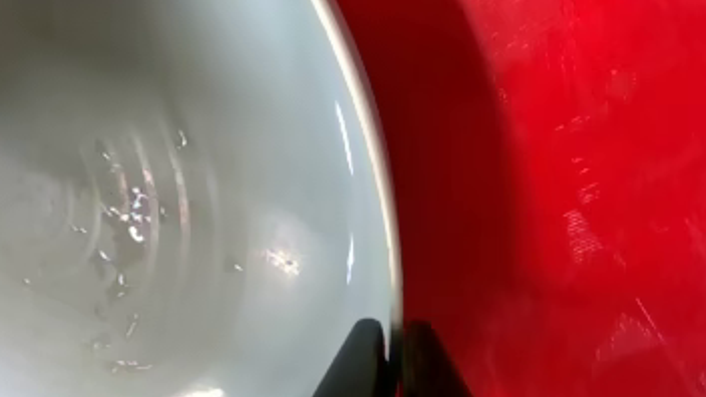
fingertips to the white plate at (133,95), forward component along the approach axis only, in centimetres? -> Approximately 3.5 cm.
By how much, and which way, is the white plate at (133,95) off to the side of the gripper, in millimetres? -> That's 47 mm left.
